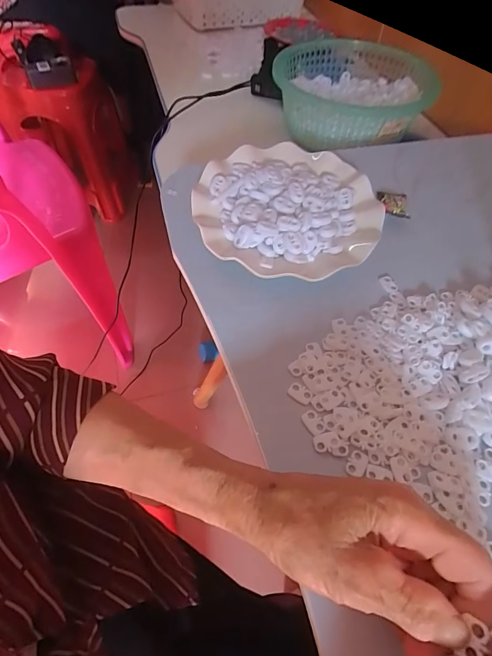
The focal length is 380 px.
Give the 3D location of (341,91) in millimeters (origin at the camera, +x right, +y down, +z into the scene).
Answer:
(151, -374, 593)

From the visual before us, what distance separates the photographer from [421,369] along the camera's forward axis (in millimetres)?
291

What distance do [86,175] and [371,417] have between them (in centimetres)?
151.5

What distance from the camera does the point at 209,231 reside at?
0.34 meters

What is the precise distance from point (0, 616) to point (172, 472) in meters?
0.14

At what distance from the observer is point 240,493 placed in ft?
0.66

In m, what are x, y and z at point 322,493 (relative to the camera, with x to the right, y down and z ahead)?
(0.038, 0.082, 0.187)

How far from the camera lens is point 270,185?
14.22 inches

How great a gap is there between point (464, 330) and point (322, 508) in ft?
0.70

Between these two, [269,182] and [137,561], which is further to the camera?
[269,182]

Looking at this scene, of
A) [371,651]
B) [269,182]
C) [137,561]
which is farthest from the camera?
[269,182]

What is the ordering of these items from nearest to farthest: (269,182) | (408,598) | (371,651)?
(408,598) < (371,651) < (269,182)

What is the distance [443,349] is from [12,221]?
685mm

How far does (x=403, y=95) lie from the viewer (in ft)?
1.77

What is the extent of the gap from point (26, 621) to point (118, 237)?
4.238 ft

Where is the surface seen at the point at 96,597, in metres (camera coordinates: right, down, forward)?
(-0.118, 0.213, 0.297)

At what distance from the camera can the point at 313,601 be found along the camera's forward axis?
230 millimetres

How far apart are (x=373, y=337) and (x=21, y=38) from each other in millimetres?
1521

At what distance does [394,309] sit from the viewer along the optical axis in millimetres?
327

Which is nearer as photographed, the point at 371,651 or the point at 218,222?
the point at 371,651

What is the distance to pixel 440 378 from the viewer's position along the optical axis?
289 mm

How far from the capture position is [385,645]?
0.21 metres

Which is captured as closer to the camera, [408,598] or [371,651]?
[408,598]
